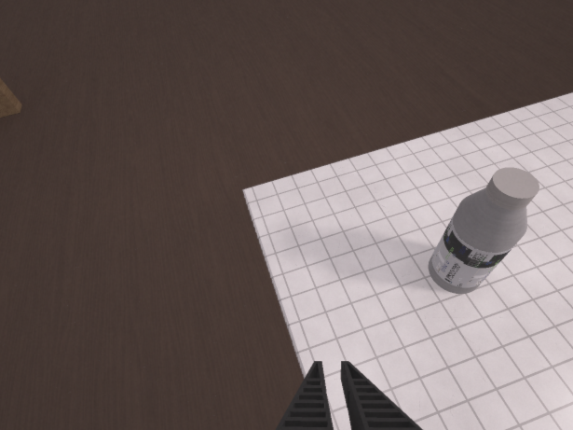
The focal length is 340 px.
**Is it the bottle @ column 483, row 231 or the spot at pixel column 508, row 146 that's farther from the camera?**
the spot at pixel column 508, row 146

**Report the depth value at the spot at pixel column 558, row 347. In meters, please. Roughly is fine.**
approx. 0.30 meters

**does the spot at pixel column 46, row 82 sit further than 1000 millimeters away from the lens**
yes

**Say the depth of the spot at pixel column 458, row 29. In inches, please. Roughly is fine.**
approx. 84 inches

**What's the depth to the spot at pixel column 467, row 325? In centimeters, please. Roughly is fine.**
approx. 32 centimeters

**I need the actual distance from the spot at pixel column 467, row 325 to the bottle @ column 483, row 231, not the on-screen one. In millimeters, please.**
approx. 109 millimeters

